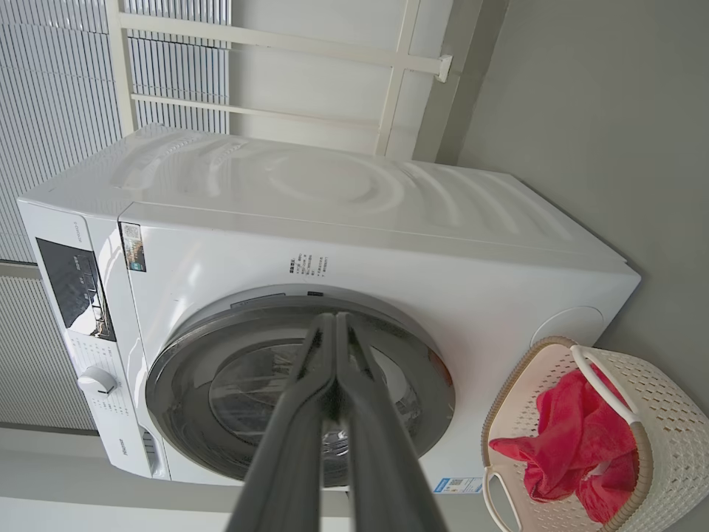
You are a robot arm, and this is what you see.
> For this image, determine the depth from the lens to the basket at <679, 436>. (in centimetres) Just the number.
36
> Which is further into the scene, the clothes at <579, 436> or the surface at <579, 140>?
surface at <579, 140>
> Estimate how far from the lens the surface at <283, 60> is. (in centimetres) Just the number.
106
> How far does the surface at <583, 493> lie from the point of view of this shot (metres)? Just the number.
0.43
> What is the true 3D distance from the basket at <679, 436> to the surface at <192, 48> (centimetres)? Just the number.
132
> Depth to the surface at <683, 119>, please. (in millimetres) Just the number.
474
